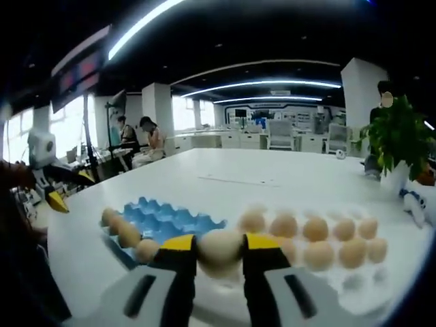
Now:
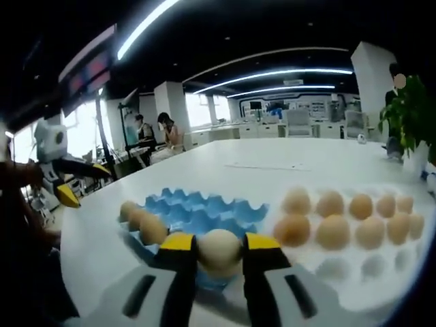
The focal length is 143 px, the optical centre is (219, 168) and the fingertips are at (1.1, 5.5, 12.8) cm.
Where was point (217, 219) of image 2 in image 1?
[181, 230]
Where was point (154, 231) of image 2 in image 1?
[130, 236]
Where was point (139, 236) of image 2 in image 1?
[118, 240]
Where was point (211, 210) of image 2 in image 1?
[178, 221]
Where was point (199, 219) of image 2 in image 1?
[168, 229]
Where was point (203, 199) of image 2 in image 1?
[173, 210]
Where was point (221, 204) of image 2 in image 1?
[188, 216]
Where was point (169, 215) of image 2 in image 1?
[143, 223]
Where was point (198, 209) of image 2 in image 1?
[167, 220]
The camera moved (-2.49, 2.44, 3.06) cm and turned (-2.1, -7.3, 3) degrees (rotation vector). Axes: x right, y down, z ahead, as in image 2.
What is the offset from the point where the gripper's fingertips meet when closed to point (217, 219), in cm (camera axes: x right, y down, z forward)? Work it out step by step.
Same point in image 1: (181, 230)
Lens distortion: too large to triangulate
Depth by eye ≈ 18.8 cm
Right of the camera ≈ -0.3 cm
Down from the camera ≈ 6.9 cm
From the fingertips = (right, down, depth) - fingertips = (-0.3, 6.9, 18.8) - (1.1, 5.5, 12.8) = (-1.4, 1.4, 6.0) cm
Would closing now pinch that exact spot? no
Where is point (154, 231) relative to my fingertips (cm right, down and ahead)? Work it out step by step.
Same point in image 1: (130, 236)
Lens distortion: too large to triangulate
Depth by eye ≈ 15.1 cm
Right of the camera ≈ -8.0 cm
Down from the camera ≈ 7.7 cm
From the fingertips = (right, down, depth) - fingertips = (-8.0, 7.7, 15.1) - (1.1, 5.5, 12.8) = (-9.1, 2.2, 2.3) cm
Would closing now pinch that exact spot? no
